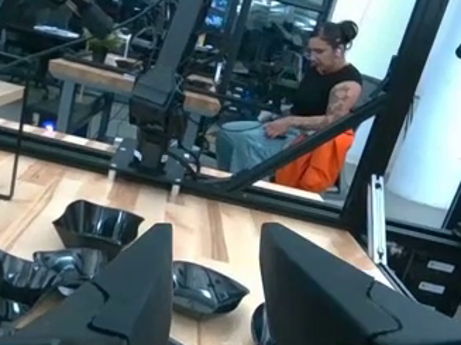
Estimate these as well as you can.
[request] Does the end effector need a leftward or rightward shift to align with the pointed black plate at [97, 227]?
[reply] left
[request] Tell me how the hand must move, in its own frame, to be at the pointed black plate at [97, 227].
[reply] left 102 mm / down 184 mm / forward 365 mm
